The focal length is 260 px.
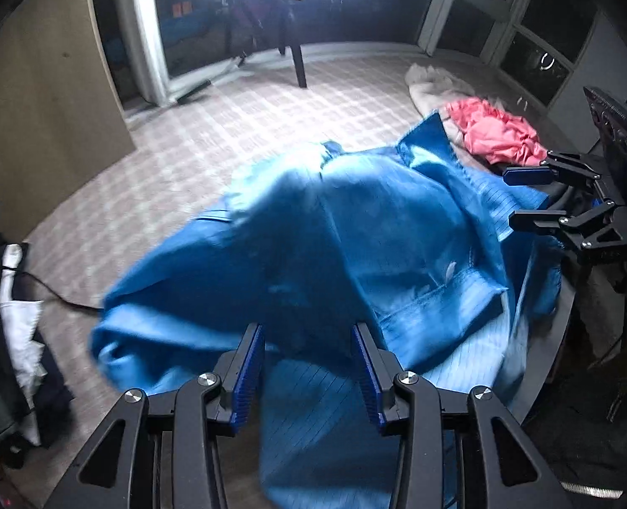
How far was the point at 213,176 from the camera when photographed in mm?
282

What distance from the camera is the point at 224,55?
0.39 metres

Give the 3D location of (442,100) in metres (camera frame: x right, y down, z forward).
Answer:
(0.252, -0.302, 0.391)

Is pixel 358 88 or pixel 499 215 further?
pixel 358 88

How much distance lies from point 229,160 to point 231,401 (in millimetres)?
291

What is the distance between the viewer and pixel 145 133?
0.32 metres

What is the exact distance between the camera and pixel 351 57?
0.51m

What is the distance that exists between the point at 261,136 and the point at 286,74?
222 mm

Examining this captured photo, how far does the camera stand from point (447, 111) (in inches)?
14.66

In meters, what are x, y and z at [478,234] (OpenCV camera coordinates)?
(0.116, -0.015, 0.154)

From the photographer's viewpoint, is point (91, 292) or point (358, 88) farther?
point (358, 88)

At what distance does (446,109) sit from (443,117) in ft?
0.06

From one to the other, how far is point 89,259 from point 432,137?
1.246ft

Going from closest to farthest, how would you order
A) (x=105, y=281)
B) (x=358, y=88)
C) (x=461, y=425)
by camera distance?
1. (x=461, y=425)
2. (x=105, y=281)
3. (x=358, y=88)

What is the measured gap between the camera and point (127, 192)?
0.26 m

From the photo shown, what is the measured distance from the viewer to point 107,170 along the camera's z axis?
27.6 centimetres

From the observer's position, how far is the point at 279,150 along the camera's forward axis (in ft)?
1.01
